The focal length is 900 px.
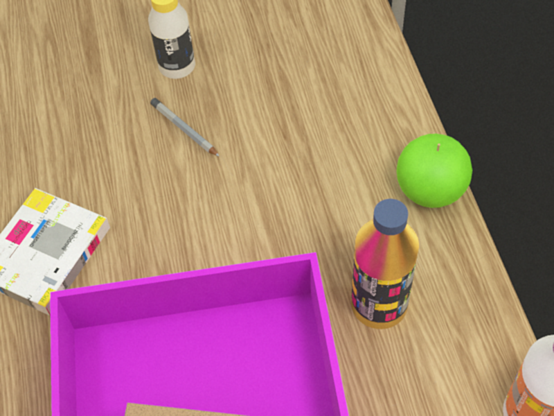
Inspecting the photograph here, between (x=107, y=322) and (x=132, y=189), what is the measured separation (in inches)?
6.65

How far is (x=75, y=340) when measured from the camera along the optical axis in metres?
0.92

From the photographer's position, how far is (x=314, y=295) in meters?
0.89

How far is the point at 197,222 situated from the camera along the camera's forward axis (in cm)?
99.3

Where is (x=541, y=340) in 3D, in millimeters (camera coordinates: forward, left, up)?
(773, -228, -114)

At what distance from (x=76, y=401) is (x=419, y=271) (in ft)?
1.23

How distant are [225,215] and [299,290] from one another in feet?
0.43

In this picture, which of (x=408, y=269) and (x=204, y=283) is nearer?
(x=408, y=269)

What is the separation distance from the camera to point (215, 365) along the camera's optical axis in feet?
2.94

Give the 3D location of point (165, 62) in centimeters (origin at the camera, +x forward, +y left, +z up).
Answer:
(108.5, 13.5, 17.6)

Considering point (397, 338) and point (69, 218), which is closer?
point (397, 338)

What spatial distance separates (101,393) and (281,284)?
0.681 feet

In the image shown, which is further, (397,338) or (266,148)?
(266,148)

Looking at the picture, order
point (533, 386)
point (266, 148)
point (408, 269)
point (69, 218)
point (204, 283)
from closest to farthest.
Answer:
point (533, 386) < point (408, 269) < point (204, 283) < point (69, 218) < point (266, 148)

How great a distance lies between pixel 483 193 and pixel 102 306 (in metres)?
1.23

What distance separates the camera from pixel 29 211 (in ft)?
3.23

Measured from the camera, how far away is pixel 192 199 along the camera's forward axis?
101.0 cm

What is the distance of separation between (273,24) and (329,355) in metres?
0.50

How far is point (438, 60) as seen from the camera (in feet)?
7.09

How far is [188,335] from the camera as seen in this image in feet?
3.01

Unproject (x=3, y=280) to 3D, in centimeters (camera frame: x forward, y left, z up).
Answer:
(93.8, 28.5, -7.5)

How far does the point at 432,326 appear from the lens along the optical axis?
0.91 metres

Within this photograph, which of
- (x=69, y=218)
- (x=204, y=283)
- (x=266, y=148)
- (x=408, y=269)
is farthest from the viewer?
(x=266, y=148)
